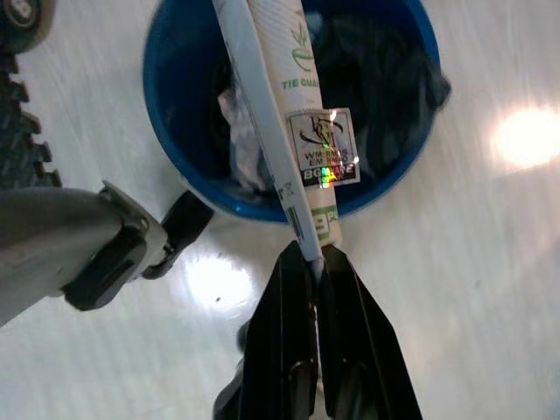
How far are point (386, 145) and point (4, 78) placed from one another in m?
0.635

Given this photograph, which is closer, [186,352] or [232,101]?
[232,101]

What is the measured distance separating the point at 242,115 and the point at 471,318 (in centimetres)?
54.0

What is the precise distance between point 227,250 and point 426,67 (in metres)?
0.441

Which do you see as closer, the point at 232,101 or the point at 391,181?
the point at 391,181

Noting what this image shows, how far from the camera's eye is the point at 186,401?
0.636 m

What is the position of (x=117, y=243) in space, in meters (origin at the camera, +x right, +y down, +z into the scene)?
(-0.144, 0.034, 0.309)

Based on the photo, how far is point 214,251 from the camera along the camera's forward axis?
2.076ft

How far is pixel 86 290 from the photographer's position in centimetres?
29.1

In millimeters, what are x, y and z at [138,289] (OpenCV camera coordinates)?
(-255, 151, 631)

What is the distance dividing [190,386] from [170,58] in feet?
1.805

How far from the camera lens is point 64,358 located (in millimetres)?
628

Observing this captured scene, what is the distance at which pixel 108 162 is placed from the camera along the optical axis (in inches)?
24.47

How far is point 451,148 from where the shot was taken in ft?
2.052

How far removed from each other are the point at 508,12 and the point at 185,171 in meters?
0.629

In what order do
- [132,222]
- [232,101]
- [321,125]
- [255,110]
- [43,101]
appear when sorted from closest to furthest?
[255,110]
[321,125]
[132,222]
[232,101]
[43,101]

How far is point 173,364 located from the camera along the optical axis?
634 millimetres

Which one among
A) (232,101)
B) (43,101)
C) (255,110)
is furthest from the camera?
(43,101)

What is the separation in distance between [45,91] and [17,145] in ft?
0.345

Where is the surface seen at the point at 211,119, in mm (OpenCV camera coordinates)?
(-98, -119, 496)

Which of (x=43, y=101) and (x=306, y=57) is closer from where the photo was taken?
(x=306, y=57)

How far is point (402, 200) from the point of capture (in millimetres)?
629

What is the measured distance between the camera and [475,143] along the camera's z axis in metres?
0.626
